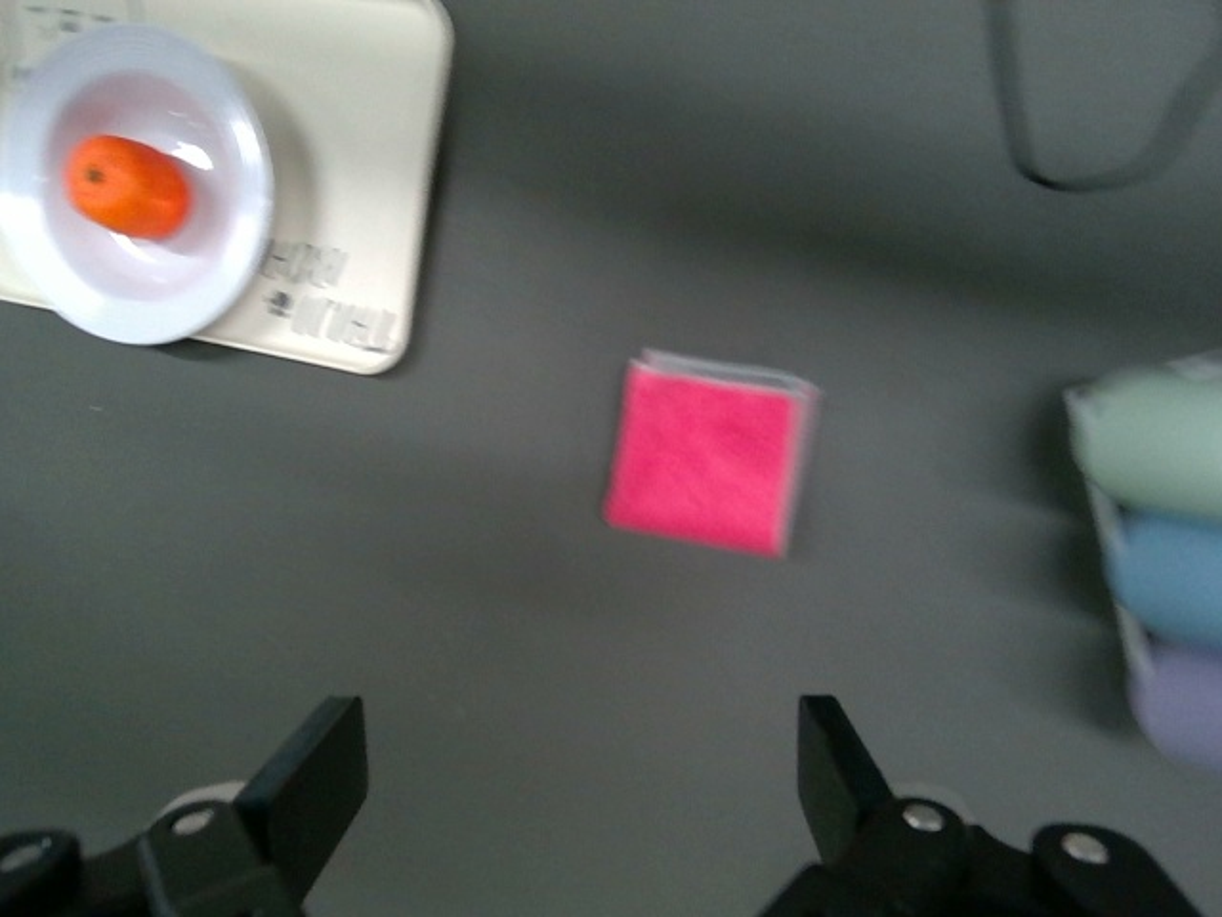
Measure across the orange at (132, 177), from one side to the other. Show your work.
Actual span: about 6.4 cm
Opposite edges: (109, 230), (146, 146)
Span in pixels = sqrt((146 - 109)^2 + (230 - 146)^2) = 92 px
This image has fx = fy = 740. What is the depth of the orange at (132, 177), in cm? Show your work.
Distance = focal length * actual span / span in pixels = 740 * 6.4 / 92 = 51.5 cm
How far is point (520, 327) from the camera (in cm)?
52.3
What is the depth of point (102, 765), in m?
0.624
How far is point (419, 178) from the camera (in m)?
0.521
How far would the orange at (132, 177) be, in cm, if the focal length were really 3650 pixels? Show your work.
Distance = focal length * actual span / span in pixels = 3650 * 6.4 / 92 = 253.9 cm
